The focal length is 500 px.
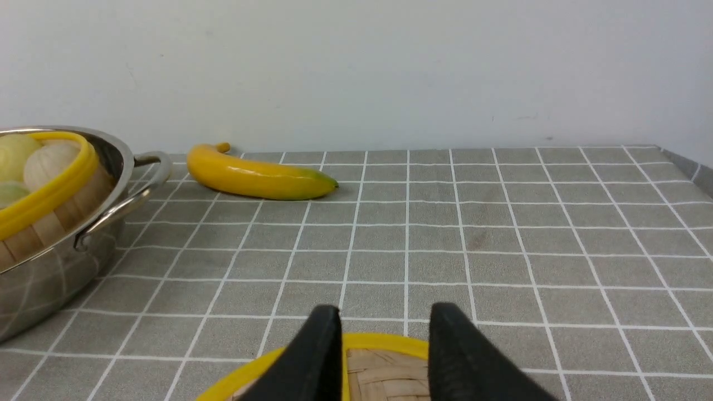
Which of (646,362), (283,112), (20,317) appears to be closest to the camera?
(646,362)

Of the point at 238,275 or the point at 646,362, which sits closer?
the point at 646,362

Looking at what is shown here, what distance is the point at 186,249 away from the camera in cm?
44.2

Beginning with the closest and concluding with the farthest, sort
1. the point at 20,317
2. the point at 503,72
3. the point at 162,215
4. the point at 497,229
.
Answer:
the point at 20,317
the point at 497,229
the point at 162,215
the point at 503,72

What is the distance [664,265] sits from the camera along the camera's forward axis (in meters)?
0.388

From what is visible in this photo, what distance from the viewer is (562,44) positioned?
513 millimetres

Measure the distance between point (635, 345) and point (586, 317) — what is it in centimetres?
3.4

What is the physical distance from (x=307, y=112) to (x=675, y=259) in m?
0.385

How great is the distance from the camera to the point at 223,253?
434 mm

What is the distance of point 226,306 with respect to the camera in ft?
1.240

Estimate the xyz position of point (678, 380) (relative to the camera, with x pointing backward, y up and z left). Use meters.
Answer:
(-0.299, -0.101, -0.184)

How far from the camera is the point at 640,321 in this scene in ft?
1.118

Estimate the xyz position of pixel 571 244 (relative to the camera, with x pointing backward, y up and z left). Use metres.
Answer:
(-0.417, -0.029, -0.168)

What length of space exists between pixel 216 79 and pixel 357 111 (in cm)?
15.8

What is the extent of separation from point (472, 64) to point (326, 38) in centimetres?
15.4

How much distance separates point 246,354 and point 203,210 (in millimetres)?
203

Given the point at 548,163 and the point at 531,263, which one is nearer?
the point at 531,263

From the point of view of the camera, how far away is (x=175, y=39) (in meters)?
0.533

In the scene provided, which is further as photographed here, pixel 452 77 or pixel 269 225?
pixel 452 77

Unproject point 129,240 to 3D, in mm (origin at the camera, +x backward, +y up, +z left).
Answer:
(-458, -28, 214)

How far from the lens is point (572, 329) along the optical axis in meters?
0.337

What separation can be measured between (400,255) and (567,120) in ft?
0.913

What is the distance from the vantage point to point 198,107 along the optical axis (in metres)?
0.576
